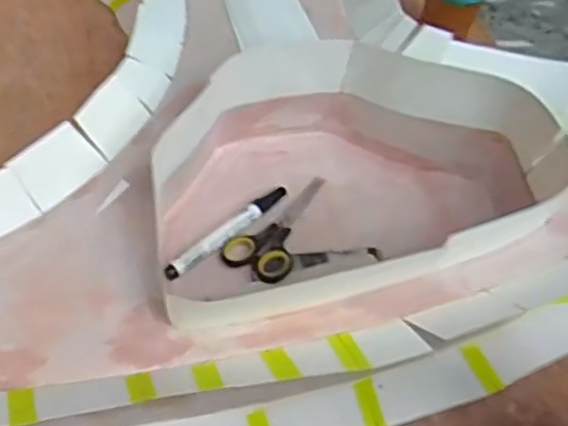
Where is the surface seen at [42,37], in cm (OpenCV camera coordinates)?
(-31.3, -22.8, 82.7)

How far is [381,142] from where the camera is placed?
70.7 cm

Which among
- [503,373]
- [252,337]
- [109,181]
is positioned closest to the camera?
[252,337]

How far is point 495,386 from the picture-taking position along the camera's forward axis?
0.645m

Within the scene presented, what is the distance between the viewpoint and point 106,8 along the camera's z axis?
86.4 cm

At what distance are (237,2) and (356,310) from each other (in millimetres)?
349

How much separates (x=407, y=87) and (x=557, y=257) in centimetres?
19.2

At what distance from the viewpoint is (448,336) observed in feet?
1.602

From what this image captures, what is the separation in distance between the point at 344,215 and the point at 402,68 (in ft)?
0.468

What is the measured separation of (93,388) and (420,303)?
0.245 metres

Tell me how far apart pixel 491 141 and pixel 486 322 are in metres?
0.209

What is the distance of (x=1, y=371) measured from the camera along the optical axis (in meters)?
0.445

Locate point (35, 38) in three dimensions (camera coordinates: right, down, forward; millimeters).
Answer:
(-323, -227, 826)

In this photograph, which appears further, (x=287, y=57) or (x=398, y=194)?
(x=398, y=194)

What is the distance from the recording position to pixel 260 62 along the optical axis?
58.4 centimetres

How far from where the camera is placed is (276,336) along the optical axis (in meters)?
0.498

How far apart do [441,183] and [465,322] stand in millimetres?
225

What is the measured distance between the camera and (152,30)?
63.6cm

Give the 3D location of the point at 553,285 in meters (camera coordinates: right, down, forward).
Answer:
(0.195, 0.054, 0.552)

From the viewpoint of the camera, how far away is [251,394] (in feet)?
1.476

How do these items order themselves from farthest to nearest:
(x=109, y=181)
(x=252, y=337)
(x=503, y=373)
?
1. (x=503, y=373)
2. (x=109, y=181)
3. (x=252, y=337)

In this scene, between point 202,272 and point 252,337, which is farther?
point 202,272

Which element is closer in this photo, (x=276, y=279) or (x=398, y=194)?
(x=276, y=279)
